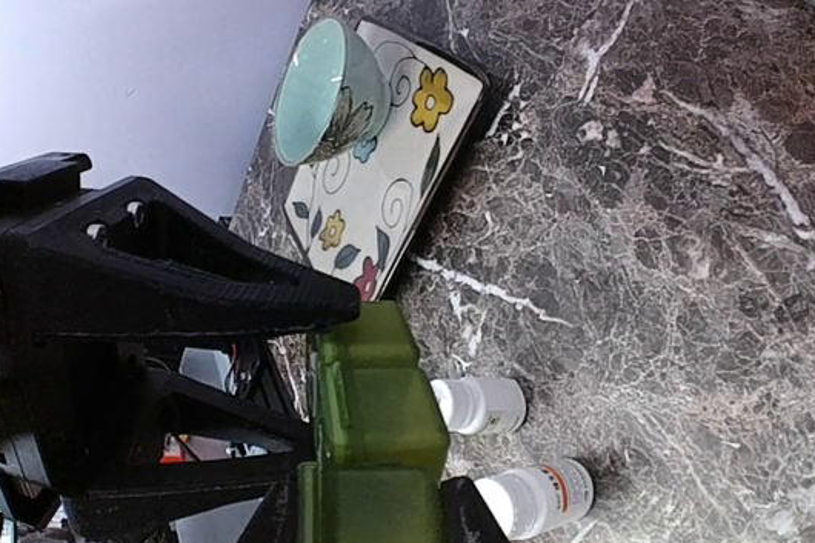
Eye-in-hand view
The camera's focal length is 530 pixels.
<question>I need the mug located at (x=349, y=117) at the bottle located at (x=475, y=403). Do I move it left or right in the picture? Answer in JSON.</question>
<answer>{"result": "right"}</answer>
<question>Does the bottle located at (x=475, y=403) have to move farther from or closer to the camera to get to the mug located at (x=349, y=117)? Answer in JSON.</question>
<answer>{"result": "farther"}</answer>
<question>With the mug located at (x=349, y=117) as the fixed target, is the bottle located at (x=475, y=403) moved down or up in the image? Answer in JSON.</question>
<answer>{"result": "up"}</answer>
